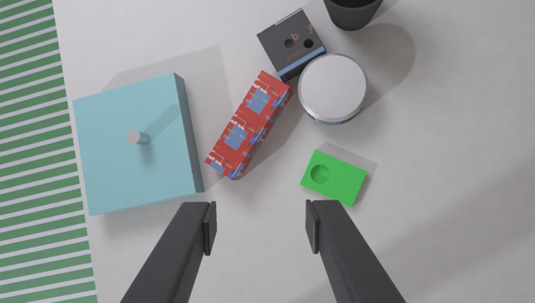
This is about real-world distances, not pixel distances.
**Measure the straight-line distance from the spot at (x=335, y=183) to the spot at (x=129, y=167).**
~27 centimetres.

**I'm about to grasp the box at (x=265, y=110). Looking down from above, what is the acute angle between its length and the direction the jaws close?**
~56°.

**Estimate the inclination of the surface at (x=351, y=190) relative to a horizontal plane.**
~0°.

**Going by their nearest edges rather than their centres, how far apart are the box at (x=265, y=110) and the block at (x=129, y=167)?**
~2 centimetres.

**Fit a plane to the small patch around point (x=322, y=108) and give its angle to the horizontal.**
~0°.

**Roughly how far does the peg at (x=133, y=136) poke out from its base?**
~3 centimetres.

